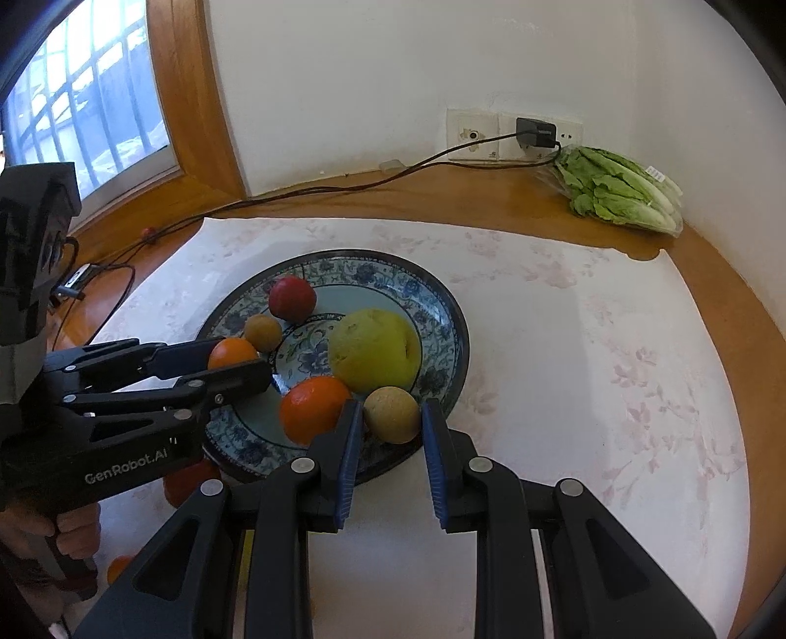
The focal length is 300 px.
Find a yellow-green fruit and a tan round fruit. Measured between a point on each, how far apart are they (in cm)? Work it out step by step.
Yellow-green fruit: pixel (372, 347), depth: about 13.2 cm
Tan round fruit: pixel (263, 331), depth: about 17.2 cm
Offset in the image plane: about 6.9 cm
Depth offset = 17.2 - 13.2 = 4.0 cm
Distance = sqrt(offset in the image plane^2 + depth offset^2) = sqrt(6.9^2 + 4.0^2) = 8.0 cm
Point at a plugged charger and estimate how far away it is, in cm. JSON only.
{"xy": [539, 134], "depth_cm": 34.1}
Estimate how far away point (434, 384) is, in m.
0.154
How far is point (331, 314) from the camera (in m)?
0.202
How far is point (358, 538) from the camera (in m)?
0.113
